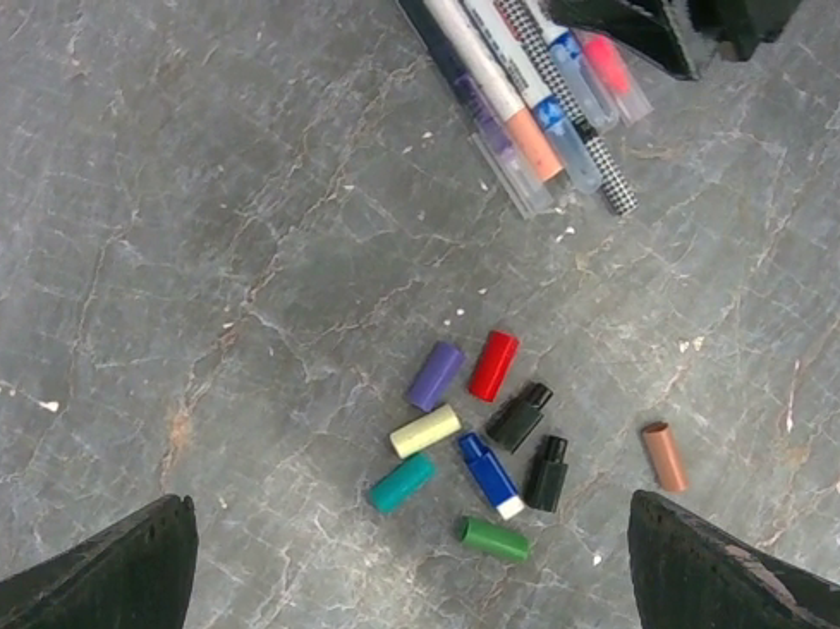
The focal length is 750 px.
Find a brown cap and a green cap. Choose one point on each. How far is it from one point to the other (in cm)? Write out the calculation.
Brown cap: at (667, 464), depth ≈ 33.6 cm
Green cap: at (495, 540), depth ≈ 33.5 cm
Difference in the image plane ≈ 8.5 cm
Depth difference = 33.6 − 33.5 = 0.1 cm
Distance = √(difference in the image plane² + depth difference²) = √(8.5² + 0.1²) = 8.5 cm
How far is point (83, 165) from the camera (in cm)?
31.3
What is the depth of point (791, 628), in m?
0.083
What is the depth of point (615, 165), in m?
0.328
